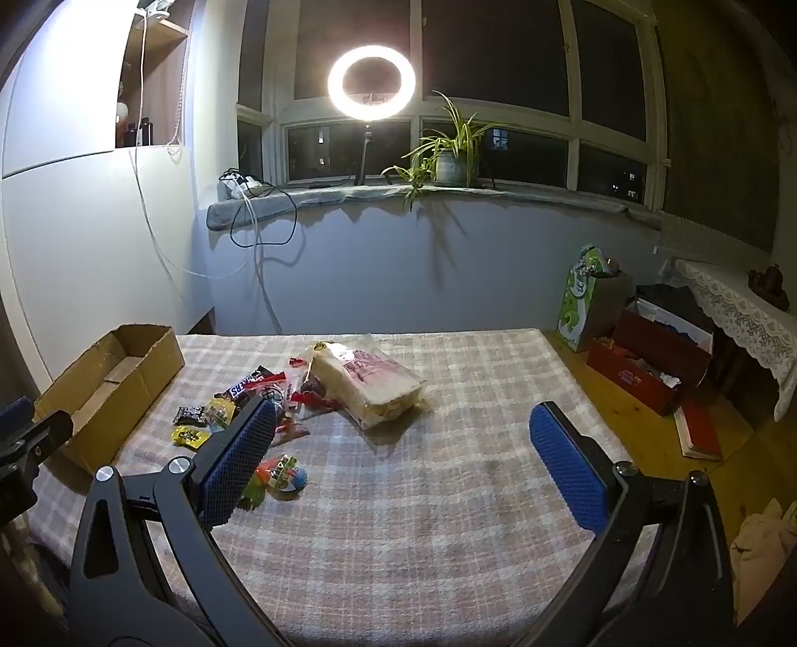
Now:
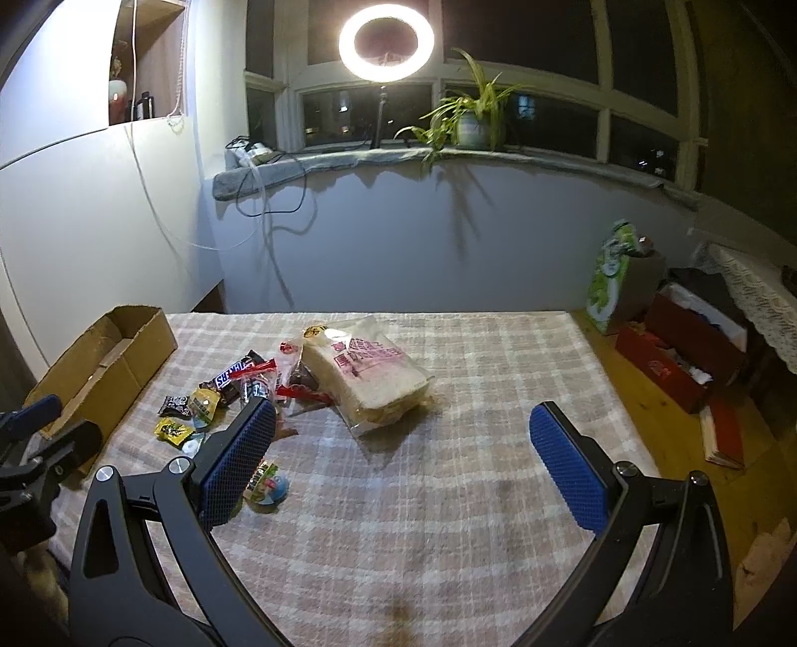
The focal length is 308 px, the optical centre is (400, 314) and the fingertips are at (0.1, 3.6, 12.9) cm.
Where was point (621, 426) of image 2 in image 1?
[589, 417]
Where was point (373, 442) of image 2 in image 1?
[377, 437]
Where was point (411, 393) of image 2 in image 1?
[408, 393]
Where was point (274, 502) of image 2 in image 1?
[295, 489]
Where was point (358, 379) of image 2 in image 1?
[364, 383]
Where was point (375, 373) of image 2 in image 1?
[376, 379]
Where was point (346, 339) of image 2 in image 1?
[350, 351]
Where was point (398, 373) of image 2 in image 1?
[395, 379]
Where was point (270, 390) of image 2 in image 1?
[283, 397]
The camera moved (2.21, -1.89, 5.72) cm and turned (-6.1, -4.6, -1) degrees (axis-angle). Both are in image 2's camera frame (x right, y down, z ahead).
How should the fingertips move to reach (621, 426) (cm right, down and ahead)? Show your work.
Same point in image 1: (589, 417)
Lens distortion: too large to triangulate
Depth: about 23.2 cm
Right of the camera: about 22.1 cm
Down from the camera: about 11.1 cm
Offset = (right, down, depth) - fingertips = (22.1, 11.1, 23.2) - (0.1, 3.6, 12.9) = (22.0, 7.5, 10.3) cm
Between the fingers? no
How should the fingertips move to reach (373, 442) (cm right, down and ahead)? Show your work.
Same point in image 1: (377, 437)
Lens distortion: small
With the camera's turn undone = (377, 437) rotated by (6.1, 4.6, 1) degrees = (400, 400)
Parallax in y = 400 - 442 = -42 px
Pixels from centre = 400 - 314 = 86 px
Depth = (focal length * move down - pixels from centre * move ahead) / parallax = (308 * (-1.89) - 86 * 5.72) / (-42) = (-582.12 - 491.92) / (-42) = -1074.04 / (-42) = 25.6 cm
Right of the camera: about -2.4 cm
Down from the camera: about 11.3 cm
Offset = (right, down, depth) - fingertips = (-2.4, 11.3, 25.6) - (0.1, 3.6, 12.9) = (-2.5, 7.7, 12.7) cm
Between the fingers? no
